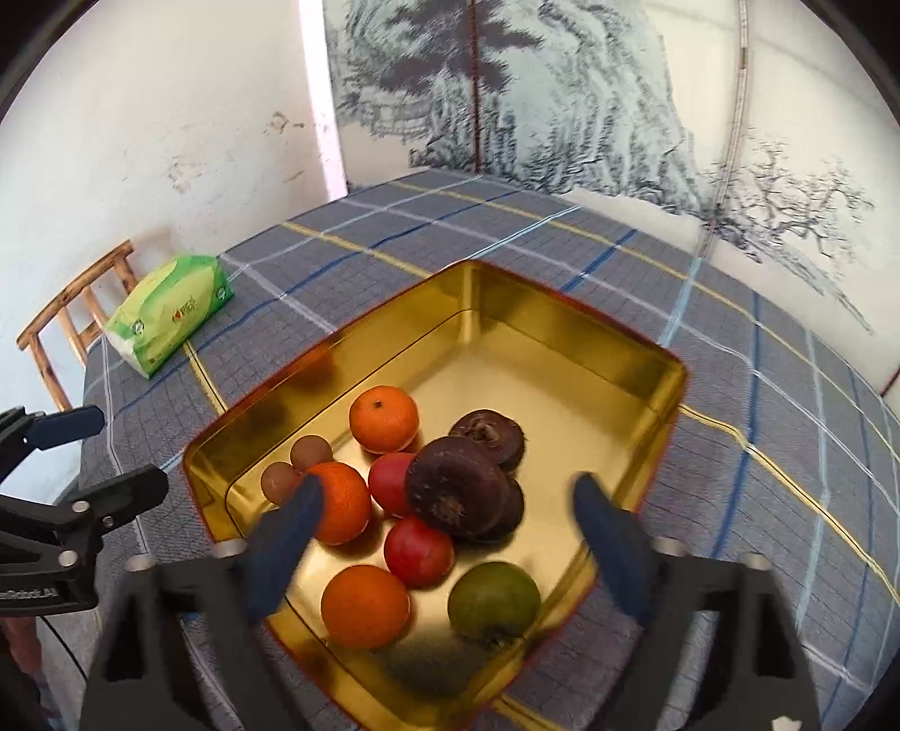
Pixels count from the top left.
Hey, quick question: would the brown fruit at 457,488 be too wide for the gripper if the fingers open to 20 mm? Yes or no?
Yes
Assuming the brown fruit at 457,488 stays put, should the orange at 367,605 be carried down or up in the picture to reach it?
up
